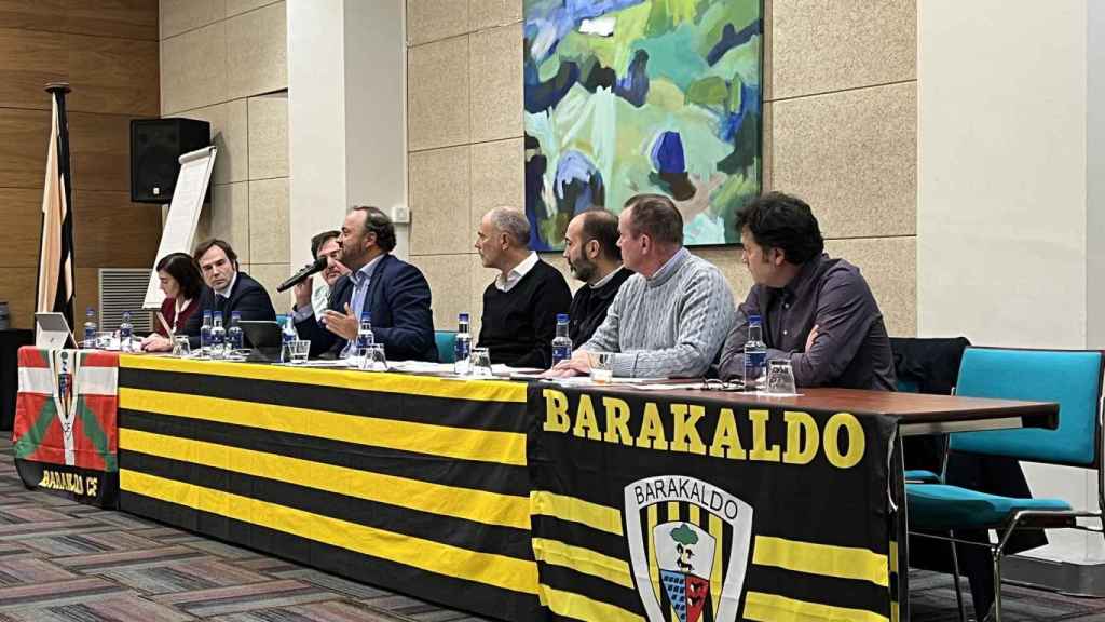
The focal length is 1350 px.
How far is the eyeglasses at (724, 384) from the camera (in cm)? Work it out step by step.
Edges: (700, 383), (745, 387)
Physical size ~ 11.4 cm
Apparent size = sqrt((745 - 700)**2 + (387 - 383)**2) = 45 px
Distance = focal length * physical size / apparent size = 1350 * 11.4 / 45 = 342.0 cm
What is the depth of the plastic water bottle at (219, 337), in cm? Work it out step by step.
Edges: (219, 311), (218, 358)
Physical size ~ 19.1 cm
Apparent size = sqrt((219 - 218)**2 + (358 - 311)**2) = 47 px
Distance = focal length * physical size / apparent size = 1350 * 19.1 / 47 = 548.6 cm
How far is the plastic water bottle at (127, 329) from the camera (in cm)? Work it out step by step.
Edges: (124, 311), (128, 352)
Physical size ~ 19.0 cm
Apparent size = sqrt((128 - 124)**2 + (352 - 311)**2) = 41 px
Distance = focal length * physical size / apparent size = 1350 * 19.0 / 41 = 625.6 cm
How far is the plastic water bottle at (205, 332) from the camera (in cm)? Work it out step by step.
Edges: (207, 309), (204, 355)
Physical size ~ 18.9 cm
Apparent size = sqrt((207 - 204)**2 + (355 - 309)**2) = 46 px
Distance = focal length * physical size / apparent size = 1350 * 18.9 / 46 = 554.7 cm
